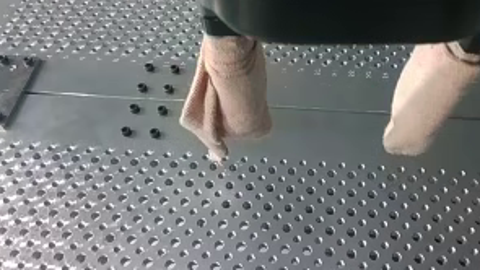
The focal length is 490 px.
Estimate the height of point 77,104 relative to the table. 0.0 centimeters
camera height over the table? 44.8 centimeters
